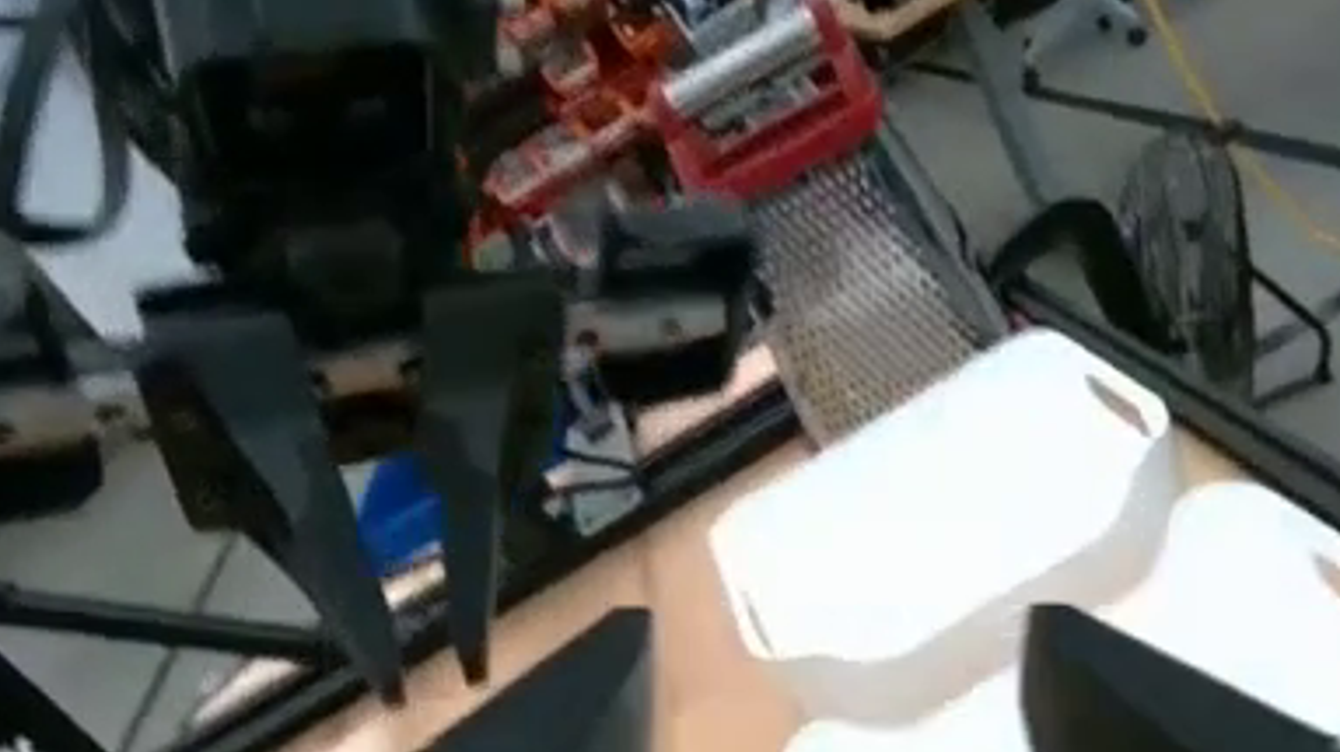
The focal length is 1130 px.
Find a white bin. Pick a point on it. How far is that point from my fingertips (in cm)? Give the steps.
Where the fingertips would meet: at (837, 653), depth: about 10.9 cm
White bin: at (981, 508), depth: about 50.6 cm
Forward = object depth - fingertip depth = 50.6 - 10.9 = 39.7 cm
Right of the fingertips: about 10.3 cm
Down from the fingertips: about 0.3 cm
Straight-line distance = sqrt(forward^2 + right^2 + down^2) = sqrt(39.7^2 + 10.3^2 + 0.3^2) = 41.0 cm
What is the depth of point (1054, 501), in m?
0.48
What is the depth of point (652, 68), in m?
2.26
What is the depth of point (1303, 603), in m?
0.38
